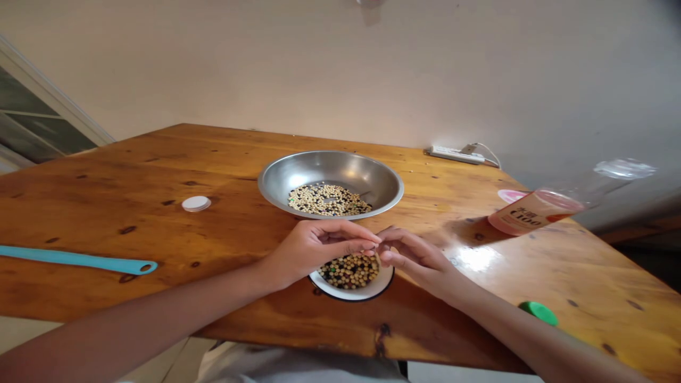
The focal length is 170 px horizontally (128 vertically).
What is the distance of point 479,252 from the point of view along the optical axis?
28.2cm

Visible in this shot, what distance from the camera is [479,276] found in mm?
249

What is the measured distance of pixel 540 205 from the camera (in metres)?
0.270

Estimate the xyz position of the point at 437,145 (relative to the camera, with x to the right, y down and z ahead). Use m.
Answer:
(0.383, -0.226, 0.616)

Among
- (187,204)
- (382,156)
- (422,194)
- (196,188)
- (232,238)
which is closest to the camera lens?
(232,238)

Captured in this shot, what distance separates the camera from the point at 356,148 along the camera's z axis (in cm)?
59.1

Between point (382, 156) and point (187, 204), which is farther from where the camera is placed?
point (382, 156)

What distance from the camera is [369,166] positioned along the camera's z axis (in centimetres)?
33.3

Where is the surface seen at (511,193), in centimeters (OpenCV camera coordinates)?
(47.7, 0.6, 44.8)

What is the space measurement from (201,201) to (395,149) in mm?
610

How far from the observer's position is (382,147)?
2.041 feet

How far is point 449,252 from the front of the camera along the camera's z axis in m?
0.277

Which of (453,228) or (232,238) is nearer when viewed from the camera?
(232,238)

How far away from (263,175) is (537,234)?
54.9 cm

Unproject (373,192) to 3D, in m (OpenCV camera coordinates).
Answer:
(0.085, 0.003, 0.356)

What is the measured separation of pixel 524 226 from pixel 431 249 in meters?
0.272

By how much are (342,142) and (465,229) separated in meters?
0.500

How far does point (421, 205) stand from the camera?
36.8 cm

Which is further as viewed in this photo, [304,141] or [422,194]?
[304,141]

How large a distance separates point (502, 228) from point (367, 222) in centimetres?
26.7

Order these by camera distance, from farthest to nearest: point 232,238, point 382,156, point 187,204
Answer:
1. point 382,156
2. point 187,204
3. point 232,238

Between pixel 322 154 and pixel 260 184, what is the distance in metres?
0.145

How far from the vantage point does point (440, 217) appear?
34.2cm
